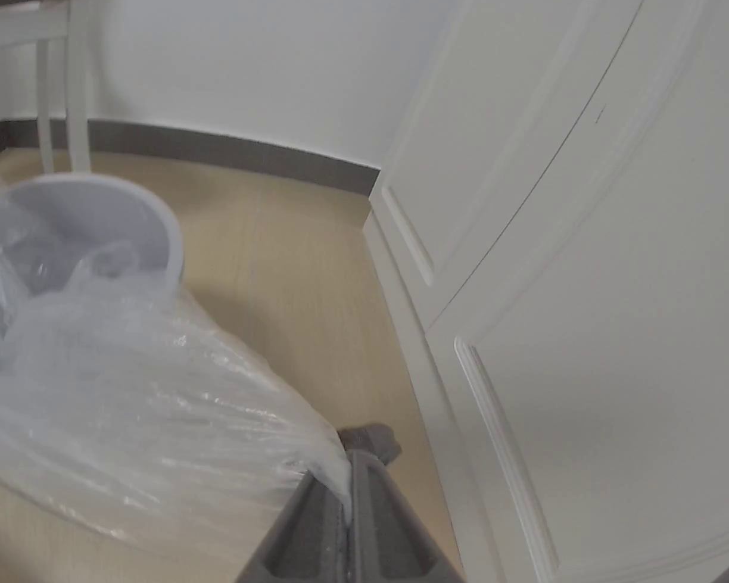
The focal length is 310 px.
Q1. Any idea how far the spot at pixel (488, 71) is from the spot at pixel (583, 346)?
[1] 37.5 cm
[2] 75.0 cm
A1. 1

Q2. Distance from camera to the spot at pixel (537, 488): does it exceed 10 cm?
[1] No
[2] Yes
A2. 2

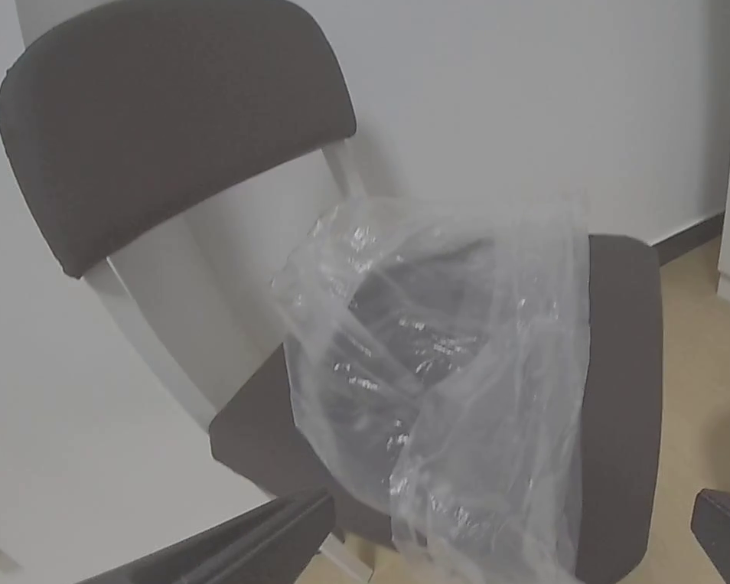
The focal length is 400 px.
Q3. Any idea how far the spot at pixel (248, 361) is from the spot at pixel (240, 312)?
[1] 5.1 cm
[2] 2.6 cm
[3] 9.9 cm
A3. 3

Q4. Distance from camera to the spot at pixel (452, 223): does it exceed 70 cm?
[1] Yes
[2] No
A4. 2

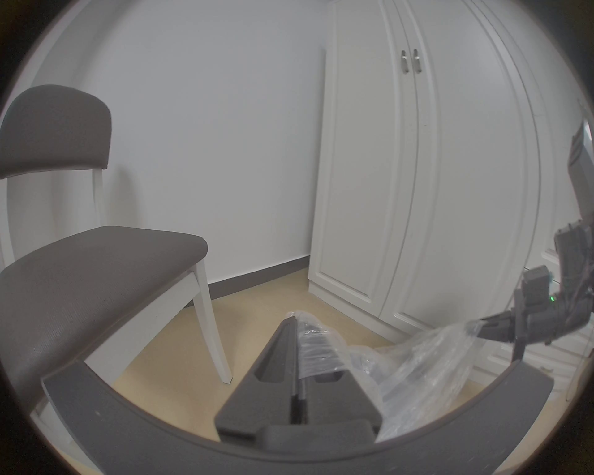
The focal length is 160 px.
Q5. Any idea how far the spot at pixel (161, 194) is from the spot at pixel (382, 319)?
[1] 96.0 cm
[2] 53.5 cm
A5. 1

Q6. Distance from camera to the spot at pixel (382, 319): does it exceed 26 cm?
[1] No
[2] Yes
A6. 2

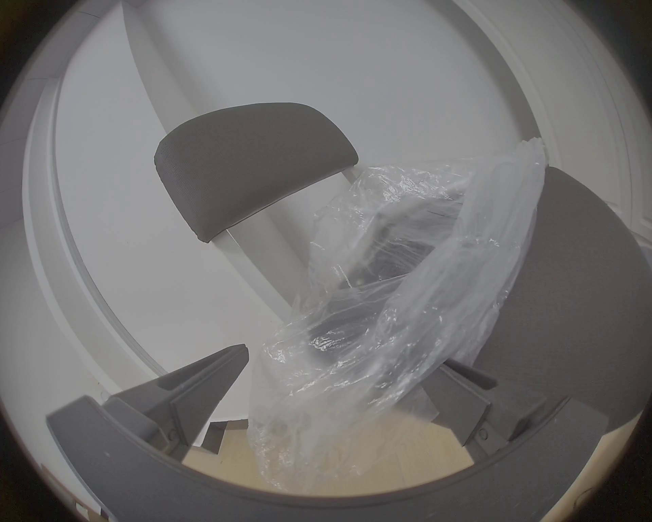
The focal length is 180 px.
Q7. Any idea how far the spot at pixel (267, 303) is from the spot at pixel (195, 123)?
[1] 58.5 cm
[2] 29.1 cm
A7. 2

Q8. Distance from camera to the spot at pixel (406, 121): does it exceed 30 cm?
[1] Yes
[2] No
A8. 1

